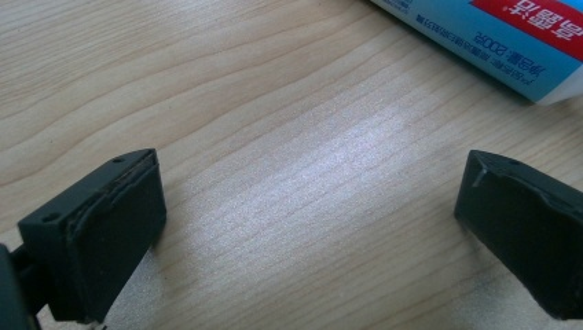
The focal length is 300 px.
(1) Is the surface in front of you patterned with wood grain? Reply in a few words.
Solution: Yes, it has wood grain.
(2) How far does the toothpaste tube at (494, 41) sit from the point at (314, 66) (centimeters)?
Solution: About 6.3 centimetres.
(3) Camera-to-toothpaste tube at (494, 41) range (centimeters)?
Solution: That's 10.1 centimetres.
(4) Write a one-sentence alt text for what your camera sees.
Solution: Two dark gripper fingers are open above a light wooden surface, with a blue, red and white package partly visible at the top right.
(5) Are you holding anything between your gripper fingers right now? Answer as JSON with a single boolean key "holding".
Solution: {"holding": false}
